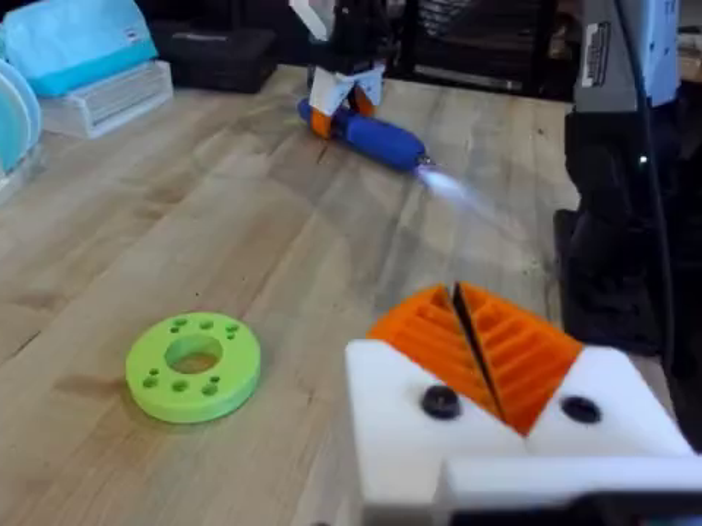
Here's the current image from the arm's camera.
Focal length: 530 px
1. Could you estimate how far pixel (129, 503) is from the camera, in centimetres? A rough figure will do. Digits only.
29
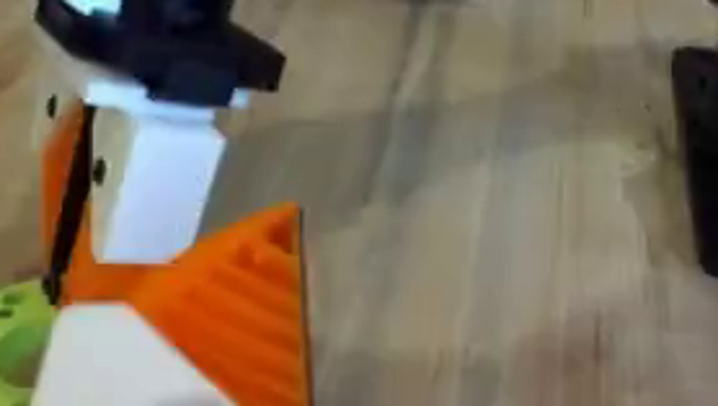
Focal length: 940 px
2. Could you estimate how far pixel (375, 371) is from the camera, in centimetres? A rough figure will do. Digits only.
38
